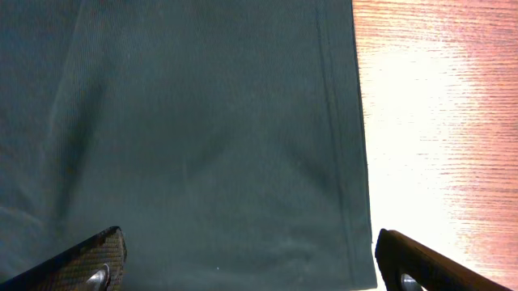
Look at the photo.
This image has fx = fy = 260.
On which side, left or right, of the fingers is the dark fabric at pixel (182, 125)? Left
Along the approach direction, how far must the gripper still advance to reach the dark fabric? 101 mm
